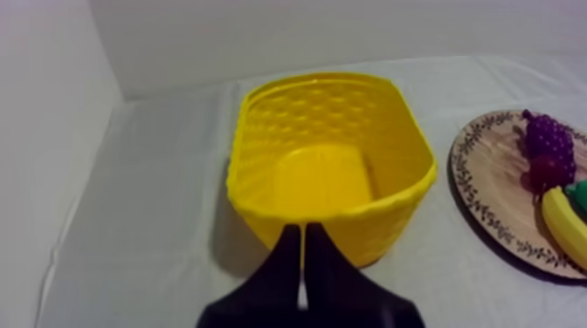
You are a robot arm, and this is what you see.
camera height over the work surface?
It's 32.3 centimetres up.
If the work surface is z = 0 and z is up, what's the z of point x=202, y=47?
It's 8.6 centimetres up.
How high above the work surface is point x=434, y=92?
Its height is 0.0 centimetres.
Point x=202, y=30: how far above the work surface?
Its height is 11.9 centimetres.
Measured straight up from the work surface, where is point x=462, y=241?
It's 0.0 centimetres up.
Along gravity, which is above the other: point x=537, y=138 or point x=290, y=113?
It's point x=290, y=113.
